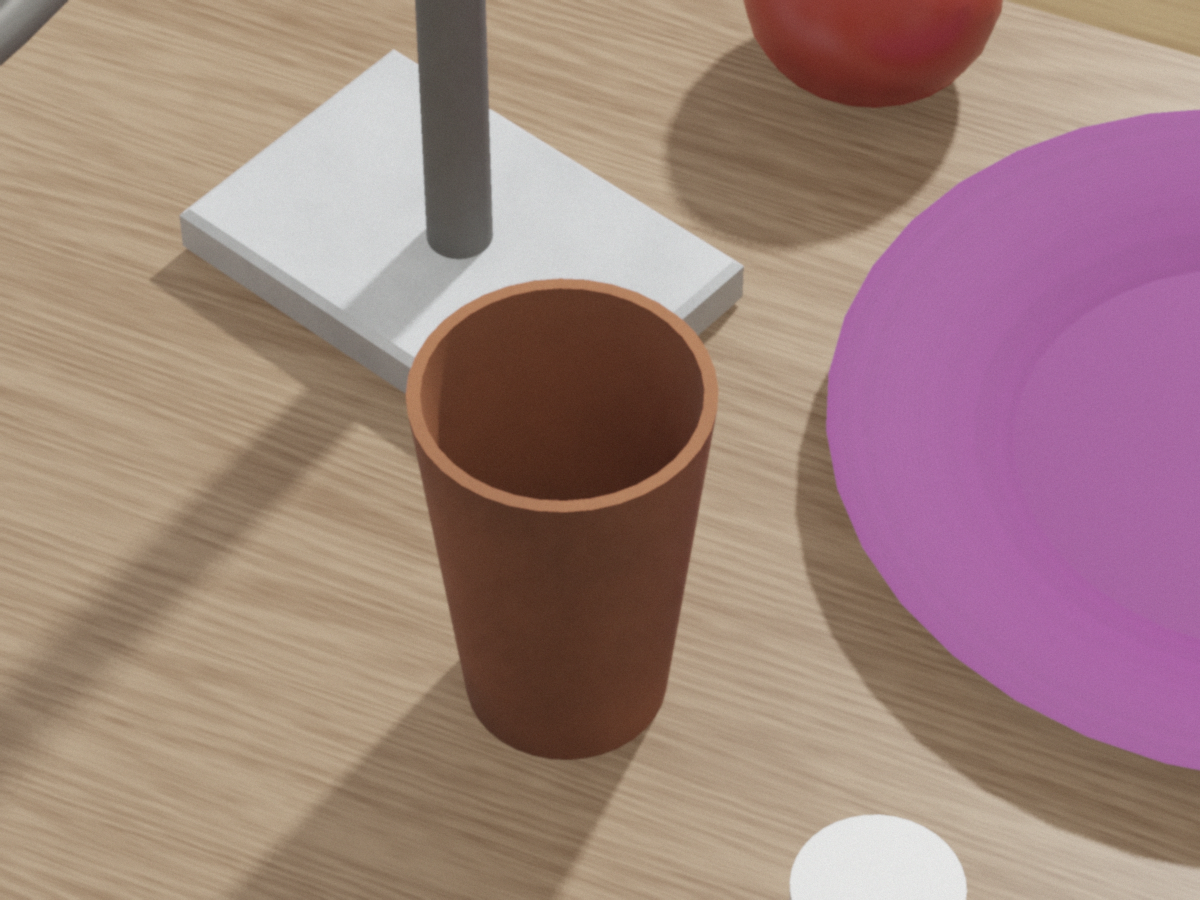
**Question:** Depth of the cup from the viewer?
**Answer:** About 89.5cm

**Question:** Tell me if the cup would slide into a 10cm opening without touching the sides.
**Answer:** Yes

